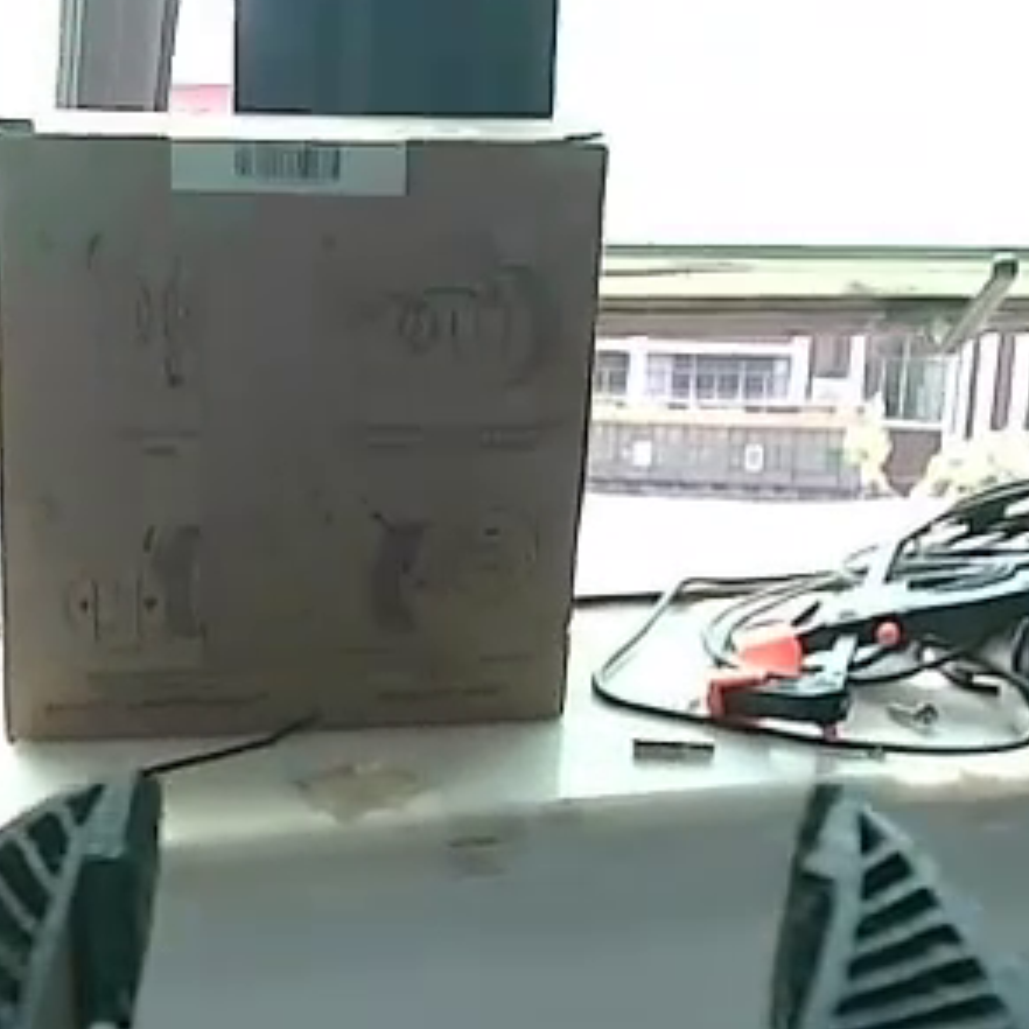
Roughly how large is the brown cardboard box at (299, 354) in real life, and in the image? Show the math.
True size ≈ 18.3 cm
Opposite edges: (299, 120), (299, 715)
Size in pixels = 715 − 120 = 595 px
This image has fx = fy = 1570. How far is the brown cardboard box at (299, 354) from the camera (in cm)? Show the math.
Depth = focal length × true size / size in pixels = 1570 × 18.3 / 595 = 48.3 cm
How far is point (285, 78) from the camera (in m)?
0.57
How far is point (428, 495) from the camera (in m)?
0.49
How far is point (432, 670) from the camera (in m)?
0.51
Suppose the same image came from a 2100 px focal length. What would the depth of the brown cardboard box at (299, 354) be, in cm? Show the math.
Depth = focal length × true size / size in pixels = 2100 × 18.3 / 595 = 64.6 cm
